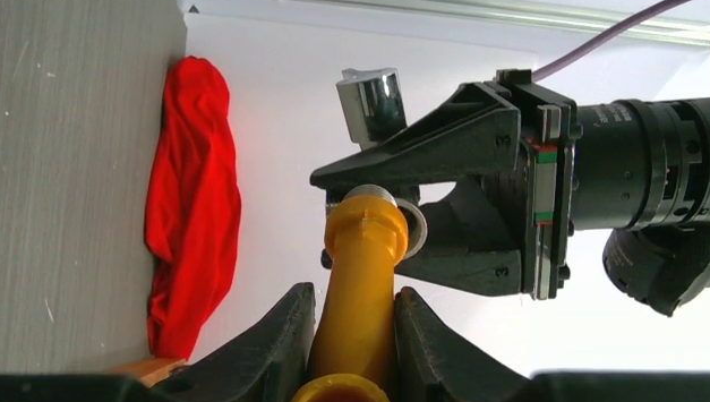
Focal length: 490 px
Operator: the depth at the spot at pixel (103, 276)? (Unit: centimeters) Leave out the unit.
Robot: 49.7
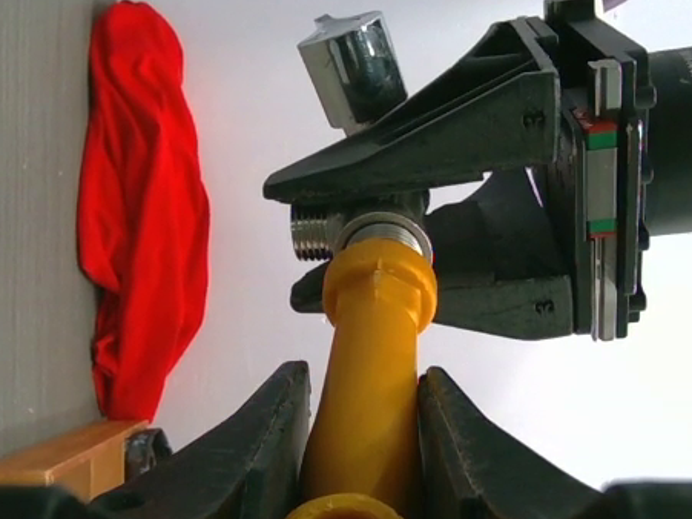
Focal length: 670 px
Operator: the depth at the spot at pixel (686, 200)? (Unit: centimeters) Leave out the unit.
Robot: 18.6
